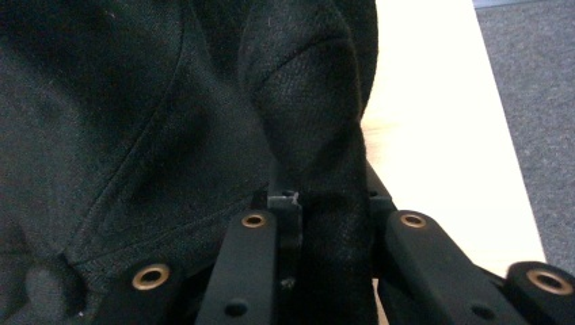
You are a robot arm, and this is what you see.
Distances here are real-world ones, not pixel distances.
Between the spot at pixel x=384, y=107 and the spot at pixel x=412, y=145, how far is it? Roughly is fine.
Answer:
42 mm
Estimate how far from the lens the spot at pixel x=384, y=107 is. Roughly is fine.
Answer:
258 mm
The spot at pixel x=381, y=72 is less than 600 mm from camera, true? (Y/N)
Answer:
Y
What's the distance from my viewpoint to the spot at pixel x=498, y=150? Roughly is fine.
Answer:
222 mm
Out of the spot at pixel x=412, y=145 and the spot at pixel x=398, y=237, which is closer in?
Answer:
the spot at pixel x=398, y=237
Tell me how far into the scene the spot at pixel x=425, y=136 sits, measured from the camera. Roughly is fine.
Answer:
240 mm
Depth of the spot at pixel x=422, y=146 from the viewer? Roughly is fine.
Answer:
238 mm
